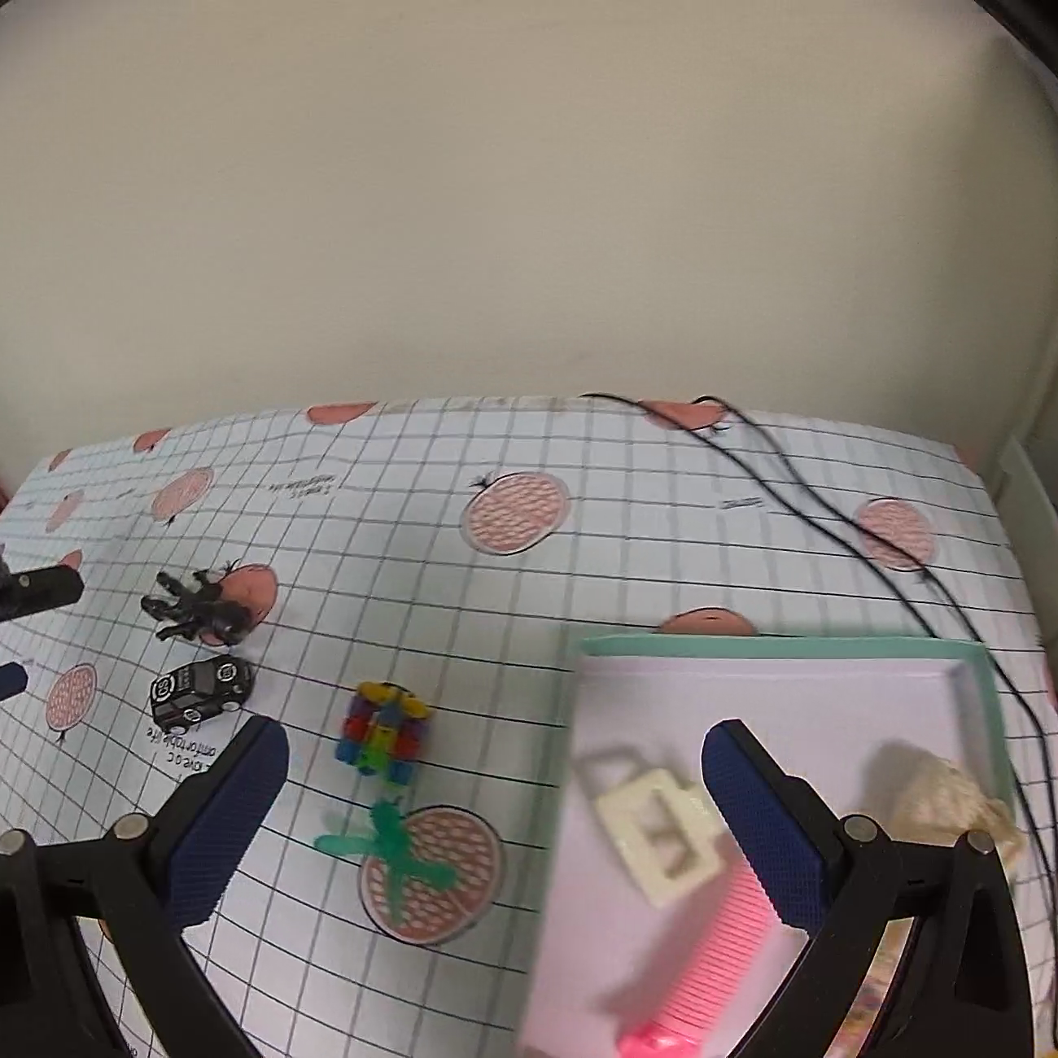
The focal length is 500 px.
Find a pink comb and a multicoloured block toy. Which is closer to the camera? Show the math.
Pink comb: at (741, 912), depth ≈ 14.1 cm
Multicoloured block toy: at (384, 725), depth ≈ 20.8 cm
Comparison: 14.1 < 20.8
Closer to the camera: pink comb
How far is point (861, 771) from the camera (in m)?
0.177
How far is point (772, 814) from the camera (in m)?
0.072
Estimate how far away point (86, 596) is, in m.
0.358
